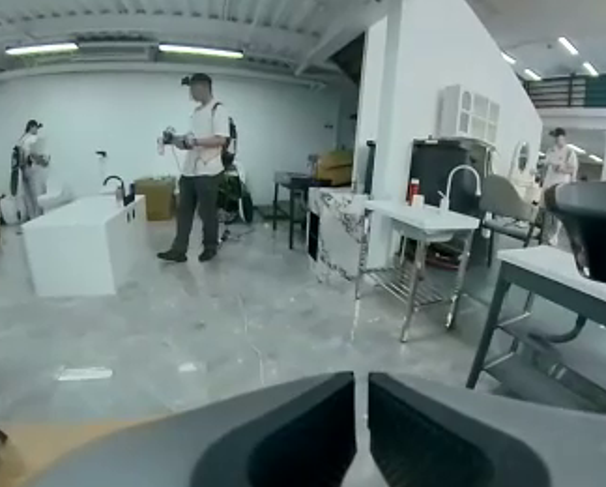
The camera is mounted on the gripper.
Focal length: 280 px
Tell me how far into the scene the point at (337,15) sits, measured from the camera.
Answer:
roughly 9.2 ft
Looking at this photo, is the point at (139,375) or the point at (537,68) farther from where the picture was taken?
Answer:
the point at (537,68)
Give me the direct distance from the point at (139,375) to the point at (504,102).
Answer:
roughly 17.1 ft
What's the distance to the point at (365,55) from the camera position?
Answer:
roughly 8.8 ft
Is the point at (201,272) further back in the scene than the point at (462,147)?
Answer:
yes
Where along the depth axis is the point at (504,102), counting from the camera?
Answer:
roughly 10.9 ft
